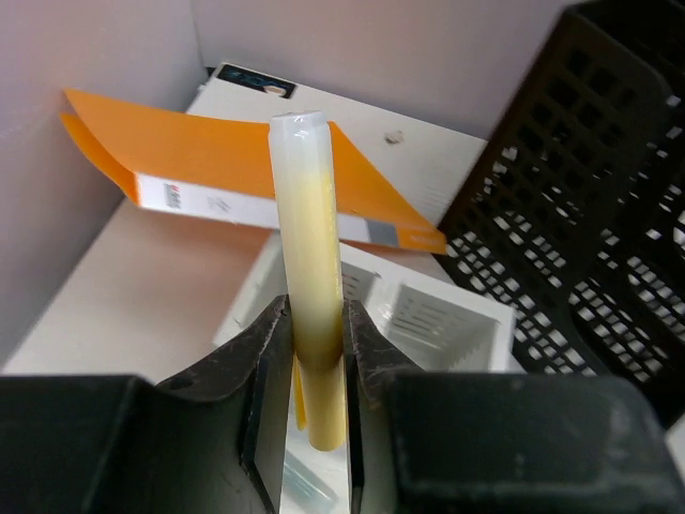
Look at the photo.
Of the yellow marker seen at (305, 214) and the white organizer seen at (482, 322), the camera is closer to the yellow marker.
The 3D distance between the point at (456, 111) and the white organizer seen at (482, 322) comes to 14.8 inches.
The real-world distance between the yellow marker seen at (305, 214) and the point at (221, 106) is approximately 19.6 inches.
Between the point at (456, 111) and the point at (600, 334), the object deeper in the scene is the point at (456, 111).
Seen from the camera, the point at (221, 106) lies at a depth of 21.9 inches.
